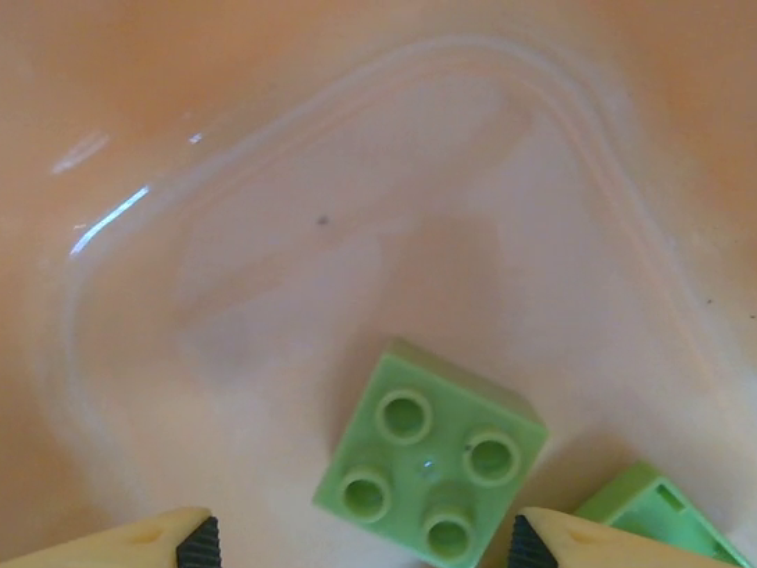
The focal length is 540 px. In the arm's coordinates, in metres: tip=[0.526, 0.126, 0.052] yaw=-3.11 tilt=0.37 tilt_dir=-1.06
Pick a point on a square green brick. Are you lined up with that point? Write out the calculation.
Square green brick: pixel (435, 454)
Where the gripper would land: (368, 523)
Error right in the image ≈ 0.011 m
Error up in the image ≈ 0.014 m
Image right, in the arm's axes = (cos(yaw), sin(yaw)) = (cos(-3.11), sin(-3.11)) = (-1.000, -0.032)
Image up, in the arm's axes = (-sin(yaw), cos(yaw)) = (0.032, -1.000)
Move = error right × image right + error up × image up = 0.011 × (-1.000, -0.032) + 0.014 × (0.032, -1.000) = (-0.011, -0.014) m
New position = tip + move = (0.526, 0.126) + (-0.011, -0.014) = (0.515, 0.112) m
Length of the move = √((-0.011)² + (-0.014)²) = 0.018 m
Lined up (within 0.02 m)? 0.018 < 0.02, so yes
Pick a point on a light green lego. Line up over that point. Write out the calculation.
Light green lego: pixel (642, 503)
Where the gripper would land: (368, 523)
Error right in the image ≈ 0.049 m
Error up in the image ≈ 0.002 m
Image right, in the arm's axes = (cos(yaw), sin(yaw)) = (cos(-3.11), sin(-3.11)) = (-1.000, -0.032)
Image up, in the arm's axes = (-sin(yaw), cos(yaw)) = (0.032, -1.000)
Move = error right × image right + error up × image up = 0.049 × (-1.000, -0.032) + 0.002 × (0.032, -1.000) = (-0.049, -0.004) m
New position = tip + move = (0.526, 0.126) + (-0.049, -0.004) = (0.477, 0.122) m
Length of the move = √((-0.049)² + (-0.004)²) = 0.049 m
Lined up before the move (within 0.02 m)? 0.049 ≥ 0.02, so no
